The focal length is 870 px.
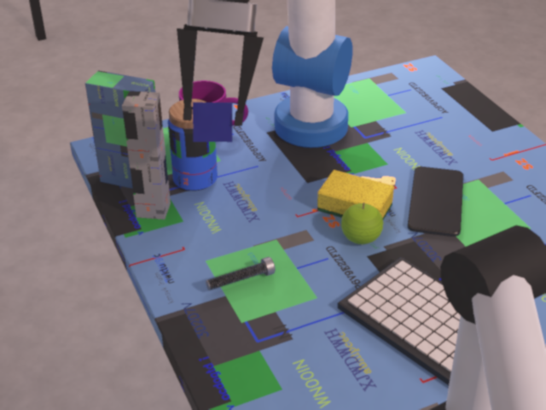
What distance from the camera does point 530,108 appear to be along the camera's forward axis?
3.12 metres

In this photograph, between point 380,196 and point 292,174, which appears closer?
point 380,196

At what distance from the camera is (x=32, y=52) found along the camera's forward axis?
3.48 meters

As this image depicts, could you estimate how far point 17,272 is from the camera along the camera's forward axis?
96.66 inches

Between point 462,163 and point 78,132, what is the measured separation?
1897mm

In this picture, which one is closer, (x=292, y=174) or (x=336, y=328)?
(x=336, y=328)

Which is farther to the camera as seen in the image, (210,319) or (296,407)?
(210,319)

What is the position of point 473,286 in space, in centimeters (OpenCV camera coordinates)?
(15.0, 6.1, 65.0)

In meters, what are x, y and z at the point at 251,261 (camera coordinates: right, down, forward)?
(-0.031, 0.080, 1.221)

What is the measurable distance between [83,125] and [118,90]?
1.86 m

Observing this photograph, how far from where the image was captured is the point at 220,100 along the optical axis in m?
1.42

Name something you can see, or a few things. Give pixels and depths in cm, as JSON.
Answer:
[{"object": "box", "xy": [147, 154], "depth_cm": 122.6}, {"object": "phone", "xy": [436, 202], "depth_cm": 131.4}]

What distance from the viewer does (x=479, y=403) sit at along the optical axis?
731 mm

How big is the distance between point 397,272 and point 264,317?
19.3 cm

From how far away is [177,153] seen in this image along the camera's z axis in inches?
51.56

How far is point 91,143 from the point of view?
1457 mm

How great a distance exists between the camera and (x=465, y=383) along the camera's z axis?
723mm

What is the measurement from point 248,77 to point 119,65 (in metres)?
2.42
